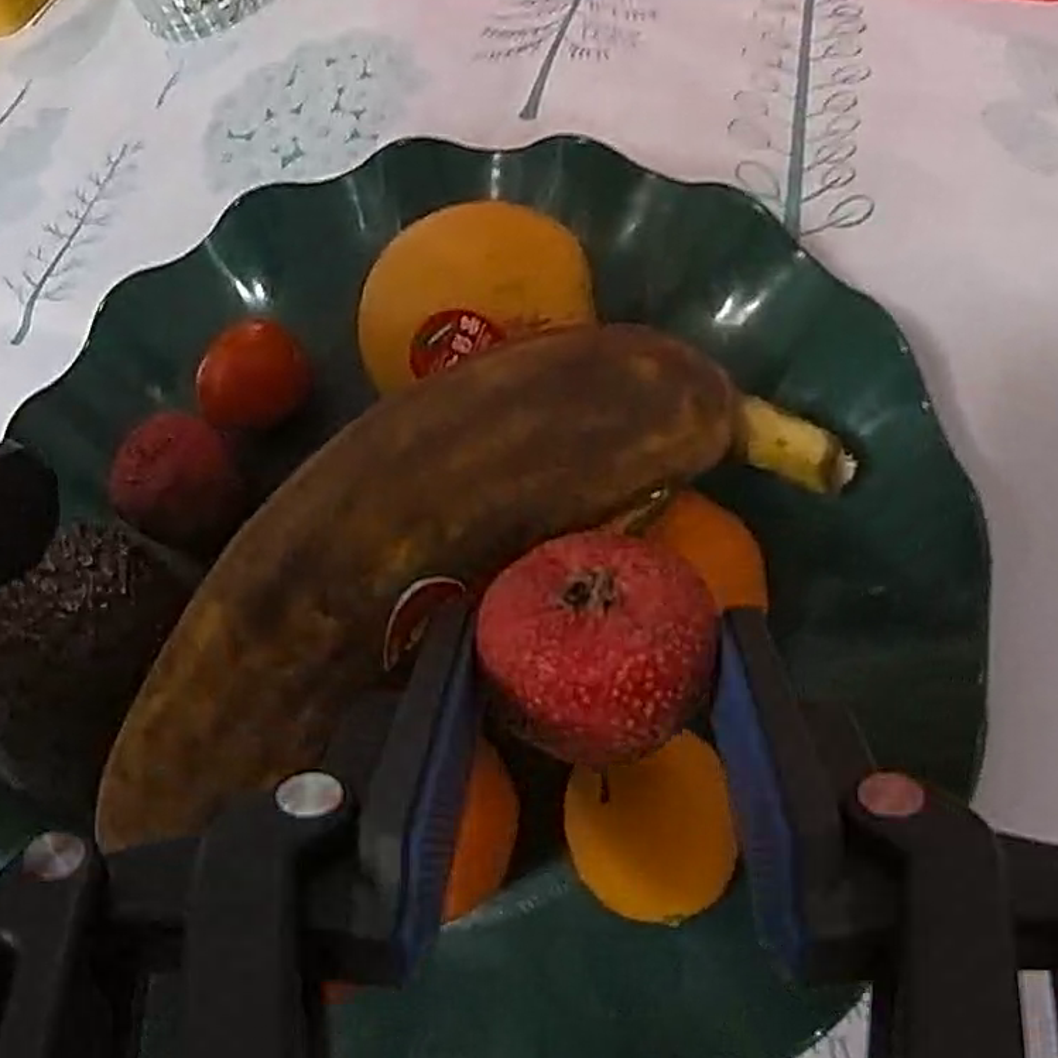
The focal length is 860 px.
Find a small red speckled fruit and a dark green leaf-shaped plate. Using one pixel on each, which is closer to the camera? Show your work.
Small red speckled fruit: pixel (595, 634), depth ~ 10.5 cm
Dark green leaf-shaped plate: pixel (557, 1037), depth ~ 13.1 cm
Comparison: 10.5 < 13.1
Answer: small red speckled fruit
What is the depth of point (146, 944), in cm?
5.9
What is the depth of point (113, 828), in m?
0.11
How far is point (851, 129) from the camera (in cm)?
24.5
